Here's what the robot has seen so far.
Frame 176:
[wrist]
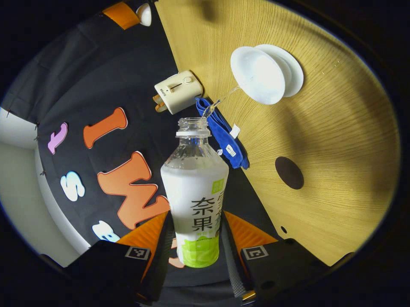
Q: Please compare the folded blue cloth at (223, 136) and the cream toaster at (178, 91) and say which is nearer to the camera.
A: the cream toaster
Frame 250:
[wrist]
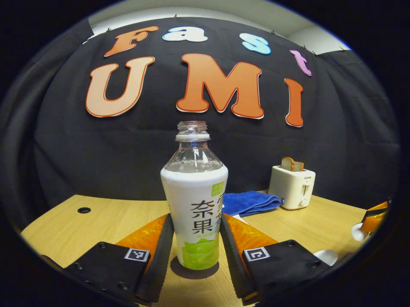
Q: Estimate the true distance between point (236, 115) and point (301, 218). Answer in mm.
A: 492 mm
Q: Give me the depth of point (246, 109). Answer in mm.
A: 505 mm
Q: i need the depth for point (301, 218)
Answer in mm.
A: 327 mm
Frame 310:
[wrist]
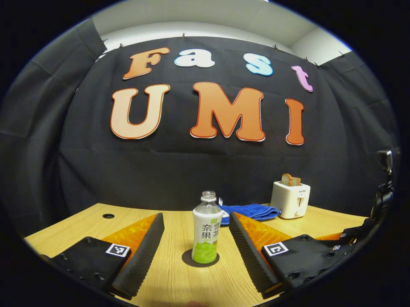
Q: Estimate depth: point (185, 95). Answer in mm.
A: 599 mm
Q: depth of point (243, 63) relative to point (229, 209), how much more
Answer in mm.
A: 125 mm
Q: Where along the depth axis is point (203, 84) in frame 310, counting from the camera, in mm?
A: 607 mm
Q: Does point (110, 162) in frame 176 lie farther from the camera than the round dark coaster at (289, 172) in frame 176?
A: yes
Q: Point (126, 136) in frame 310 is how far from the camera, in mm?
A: 549 mm
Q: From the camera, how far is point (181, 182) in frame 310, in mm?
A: 579 mm
